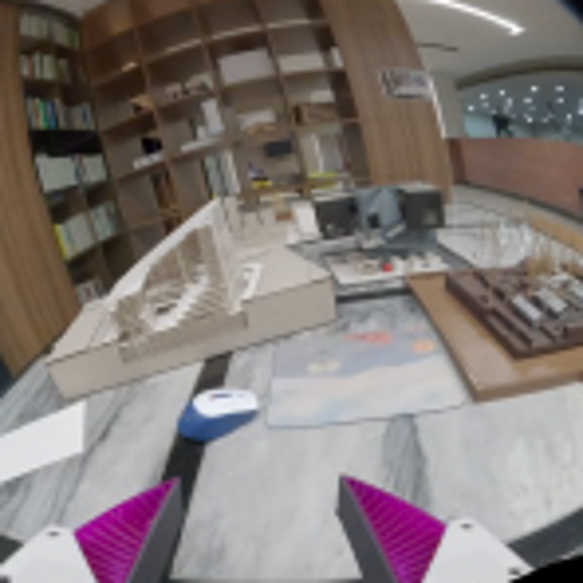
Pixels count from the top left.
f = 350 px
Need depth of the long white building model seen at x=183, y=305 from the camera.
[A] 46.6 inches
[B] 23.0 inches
B
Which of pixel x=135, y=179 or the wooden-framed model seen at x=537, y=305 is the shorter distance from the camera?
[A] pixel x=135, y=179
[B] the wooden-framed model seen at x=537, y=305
B
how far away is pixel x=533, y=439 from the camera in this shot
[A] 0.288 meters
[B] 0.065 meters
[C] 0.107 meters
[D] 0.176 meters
A
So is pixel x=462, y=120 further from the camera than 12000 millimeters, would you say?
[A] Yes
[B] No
B
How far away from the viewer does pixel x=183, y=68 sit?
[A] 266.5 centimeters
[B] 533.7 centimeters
A
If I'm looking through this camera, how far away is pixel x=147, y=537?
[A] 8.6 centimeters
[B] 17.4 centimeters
A
